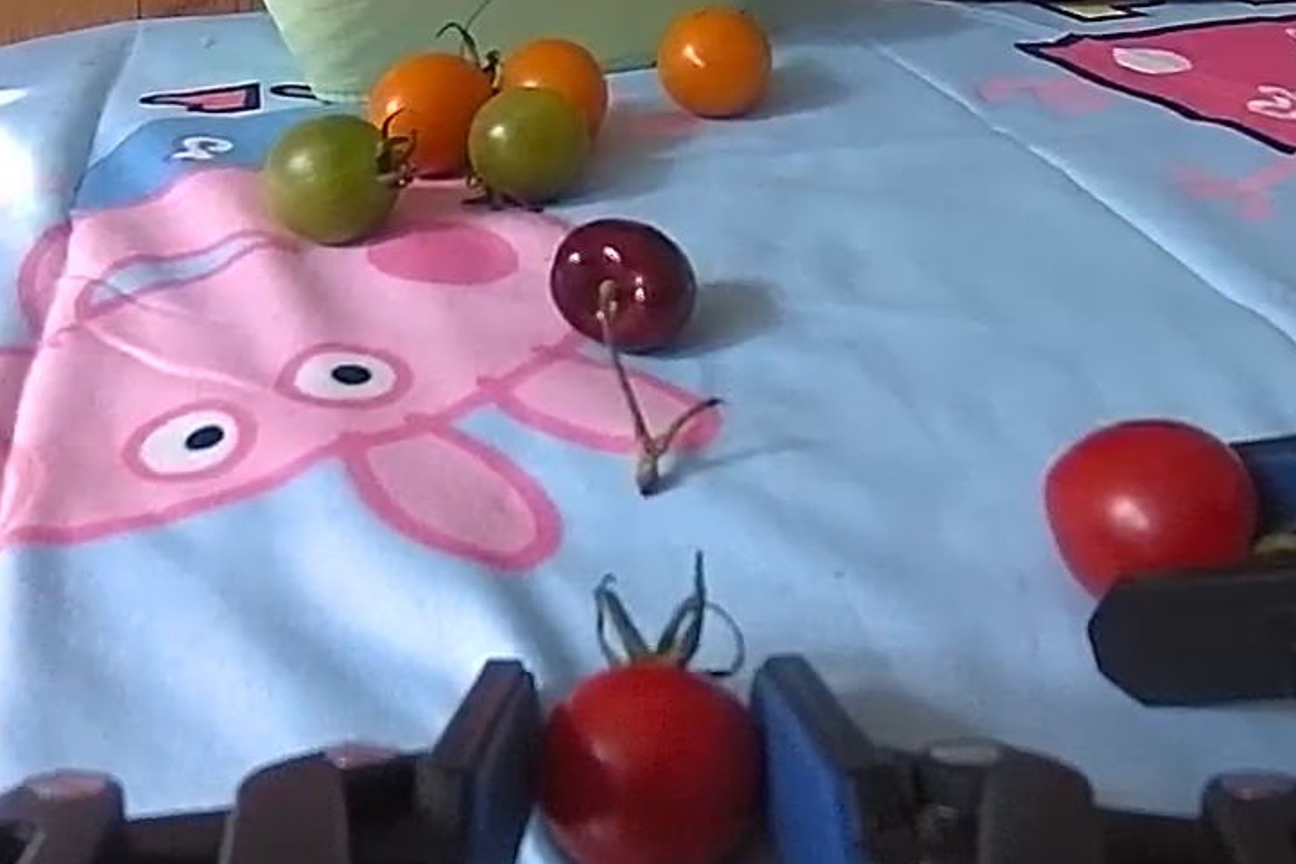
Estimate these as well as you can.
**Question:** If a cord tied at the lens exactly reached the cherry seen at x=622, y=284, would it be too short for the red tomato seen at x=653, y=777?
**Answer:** no

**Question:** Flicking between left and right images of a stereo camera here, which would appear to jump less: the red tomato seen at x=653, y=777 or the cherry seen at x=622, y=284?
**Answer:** the cherry

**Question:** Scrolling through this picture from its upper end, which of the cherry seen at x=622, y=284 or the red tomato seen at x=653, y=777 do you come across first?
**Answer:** the cherry

